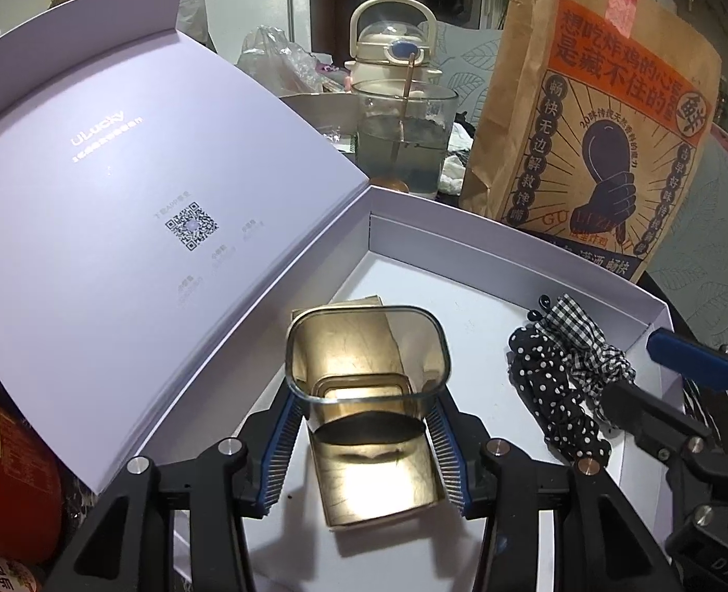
Report the depth value at the tan carton at column 378, row 477. (in cm) Digits only. 10.1
Depth of the white box at column 519, row 274 from the viewer, in cm? Digits only. 18.9
If you stretched a string from the white box at column 519, row 274 straight to pixel column 386, row 167, how long would it be, in cm? Digits only. 14.7
Say which is more distant from the camera: pixel column 544, row 221 or pixel column 392, row 183. pixel column 392, row 183
Now find how far the tan carton at column 378, row 477 is from pixel column 280, row 148. (in cm) Digits only. 17.2
please estimate depth for pixel column 577, row 156
(in cm) Digits only. 14.3
